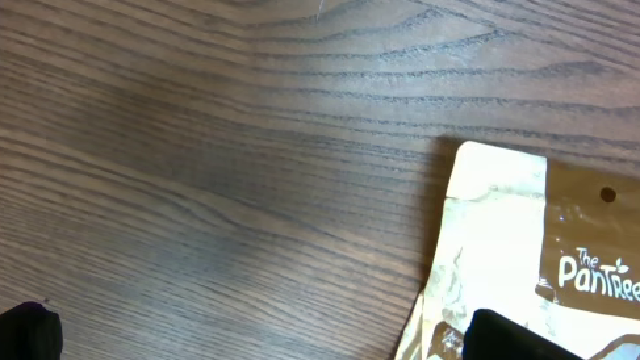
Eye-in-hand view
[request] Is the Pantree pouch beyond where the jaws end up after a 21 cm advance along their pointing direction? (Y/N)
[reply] N.
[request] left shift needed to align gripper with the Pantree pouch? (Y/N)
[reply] N.
